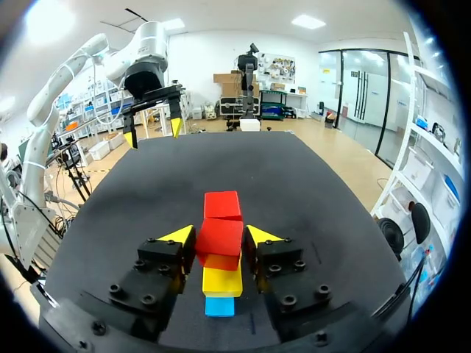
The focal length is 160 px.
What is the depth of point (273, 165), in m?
0.404
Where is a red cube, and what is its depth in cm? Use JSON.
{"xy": [221, 205], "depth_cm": 12.5}
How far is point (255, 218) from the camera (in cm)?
25.9
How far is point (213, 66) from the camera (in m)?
3.391
